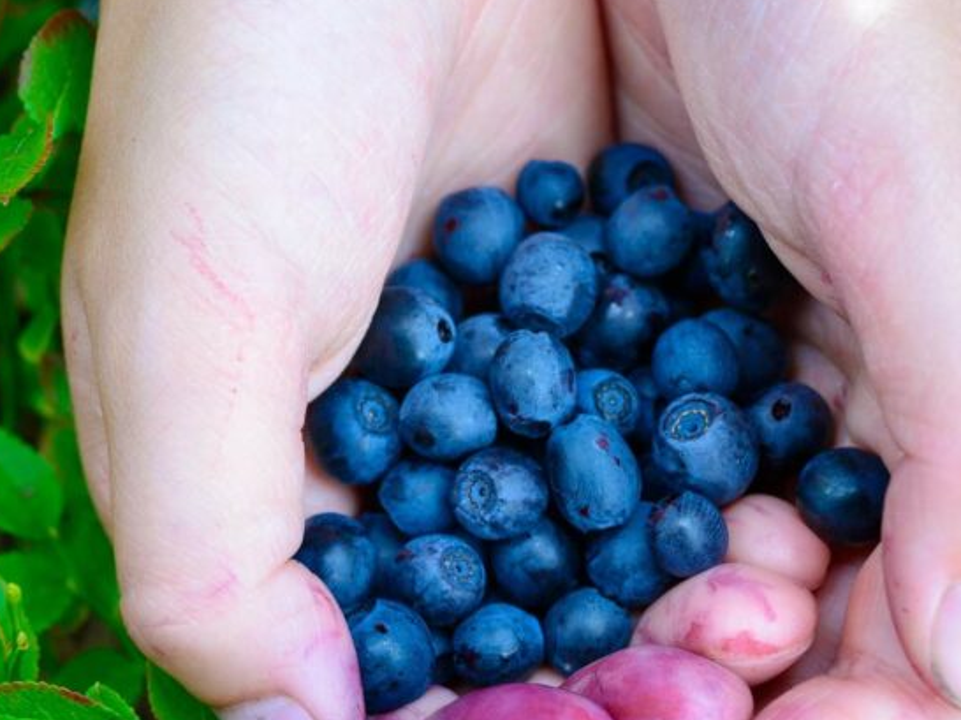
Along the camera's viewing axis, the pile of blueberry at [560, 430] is 29.9 centimetres out.
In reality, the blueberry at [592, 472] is 1.0 centimetres wide.
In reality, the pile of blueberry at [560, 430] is 5.0 centimetres wide.
